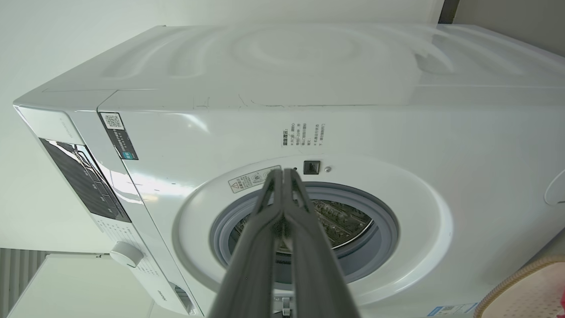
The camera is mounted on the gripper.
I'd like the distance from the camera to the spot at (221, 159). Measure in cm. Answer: Estimated at 30.3 centimeters.
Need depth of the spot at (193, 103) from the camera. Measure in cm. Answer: It's roughly 26.9 centimeters from the lens.
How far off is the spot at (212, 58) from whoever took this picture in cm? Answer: Roughly 40.4 centimeters from the viewpoint.
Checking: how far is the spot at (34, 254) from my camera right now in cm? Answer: 142.1 centimeters or so.
